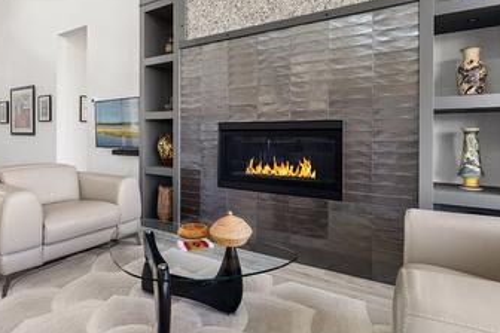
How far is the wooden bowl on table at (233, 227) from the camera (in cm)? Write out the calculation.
Opposite edges: (213, 222), (247, 242)
True span ≈ 20.4 cm
Span in pixels = sqrt((247 - 213)^2 + (242 - 222)^2) = 39 px
Focal length ≈ 340 px
Depth = focal length * true span / span in pixels = 340 * 20.4 / 39 = 177.8 cm
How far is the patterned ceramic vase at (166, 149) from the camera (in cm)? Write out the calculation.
Opposite edges: (165, 133), (165, 166)
True span ≈ 37.7 cm
Span in pixels = 166 - 133 = 33 px
Depth = focal length * true span / span in pixels = 340 * 37.7 / 33 = 388.4 cm
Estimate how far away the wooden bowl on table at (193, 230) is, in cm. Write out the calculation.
Opposite edges: (177, 230), (208, 230)
True span ≈ 18.6 cm
Span in pixels = 208 - 177 = 31 px
Depth = focal length * true span / span in pixels = 340 * 18.6 / 31 = 204.0 cm
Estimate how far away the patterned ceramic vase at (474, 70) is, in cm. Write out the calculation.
Opposite edges: (472, 46), (472, 94)
True span ≈ 31.9 cm
Span in pixels = 94 - 46 = 48 px
Depth = focal length * true span / span in pixels = 340 * 31.9 / 48 = 226.0 cm
